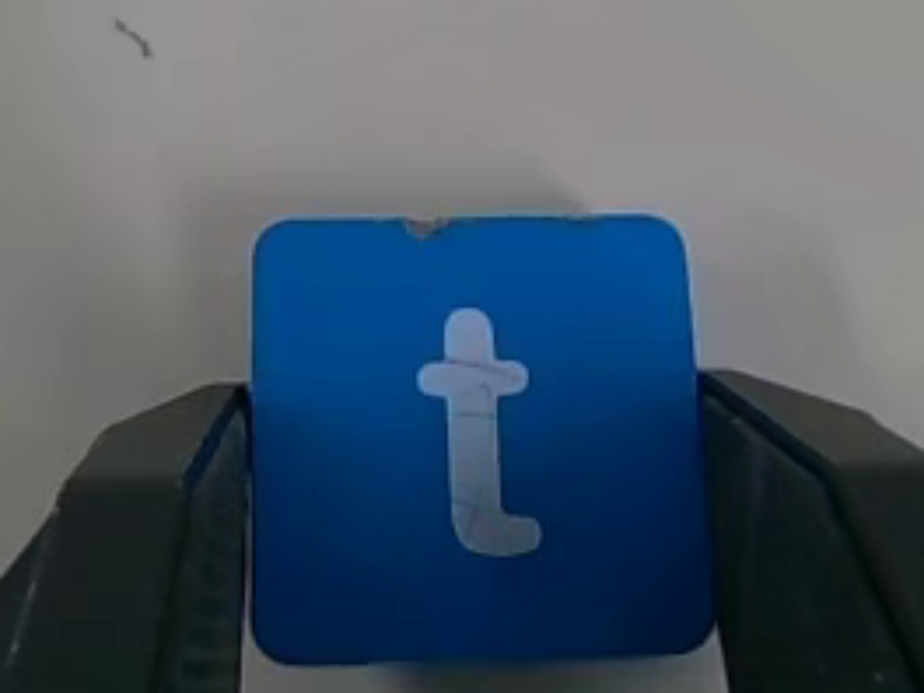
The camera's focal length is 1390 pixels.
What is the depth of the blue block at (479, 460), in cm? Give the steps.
Physical size ≈ 3.1 cm
Edges: (475, 222), (483, 659)
Size in the image = √((483 − 475)² + (659 − 222)²) = 437 px
Depth = focal length × physical size / size in the image = 1390 × 3.1 / 437 = 9.9 cm
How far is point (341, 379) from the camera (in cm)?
9.9
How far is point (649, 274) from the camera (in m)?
0.100
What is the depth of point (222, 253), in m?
0.122
